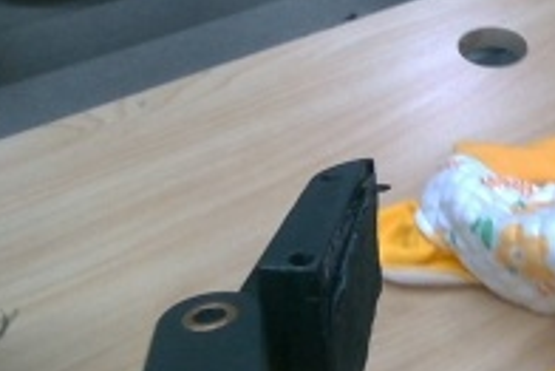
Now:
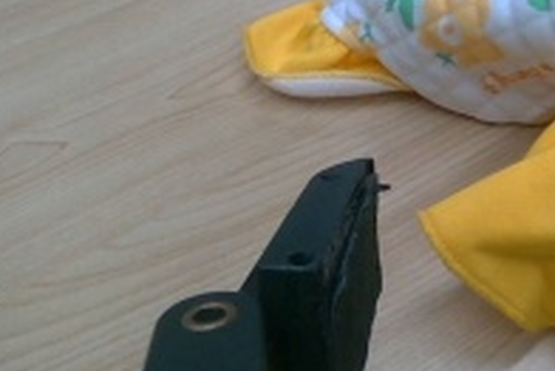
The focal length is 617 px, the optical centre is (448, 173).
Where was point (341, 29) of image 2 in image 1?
[431, 233]
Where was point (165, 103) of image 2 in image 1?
hidden
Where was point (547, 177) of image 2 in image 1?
out of view
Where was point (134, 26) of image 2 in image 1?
[268, 210]
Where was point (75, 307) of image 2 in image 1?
out of view
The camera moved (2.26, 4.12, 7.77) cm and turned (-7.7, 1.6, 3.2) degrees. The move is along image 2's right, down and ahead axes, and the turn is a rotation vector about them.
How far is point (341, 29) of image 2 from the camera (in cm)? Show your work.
Match in image 1: (431, 233)
Lens distortion: small
Corrected for the turn = (431, 233) rotated by (7.7, -1.6, -3.2) degrees = (415, 151)
Shift in y = 151 - 29 = 122 px
Pixels from centre = 151 - 173 = -22 px
Depth = (focal length * move down - pixels from centre * move ahead) / shift = (617 * 4.12 - (-22) * 7.77) / 122 = (2542.04 - (-170.94)) / 122 = 2712.98 / 122 = 22.2 cm
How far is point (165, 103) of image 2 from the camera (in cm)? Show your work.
Match in image 1: hidden, so can't triangulate
Estimated depth: about 22.6 cm
